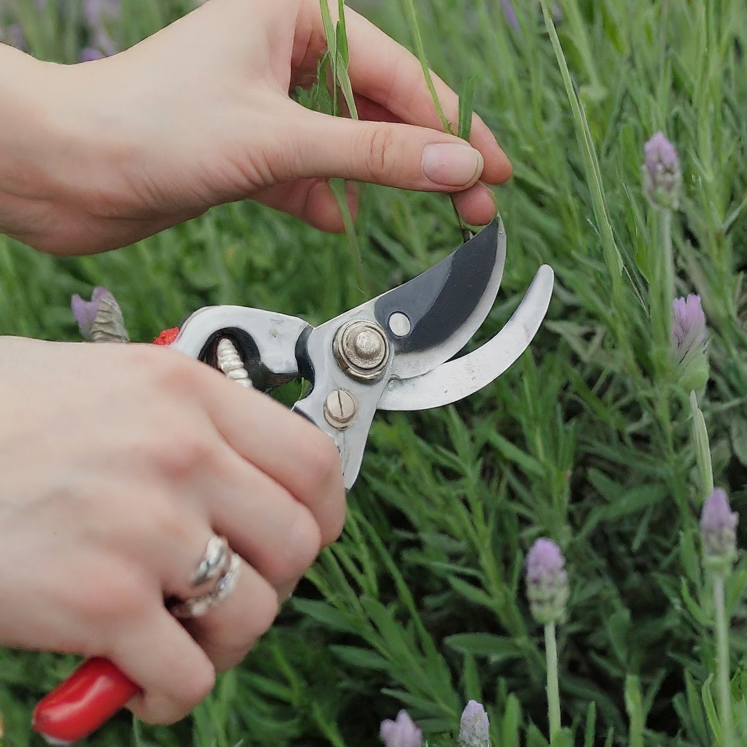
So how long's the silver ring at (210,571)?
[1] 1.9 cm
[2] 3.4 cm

[1]

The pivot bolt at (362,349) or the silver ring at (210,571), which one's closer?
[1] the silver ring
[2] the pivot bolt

[1]

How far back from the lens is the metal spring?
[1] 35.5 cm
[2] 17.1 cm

[1]

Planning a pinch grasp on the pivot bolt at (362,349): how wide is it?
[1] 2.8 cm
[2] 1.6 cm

[2]

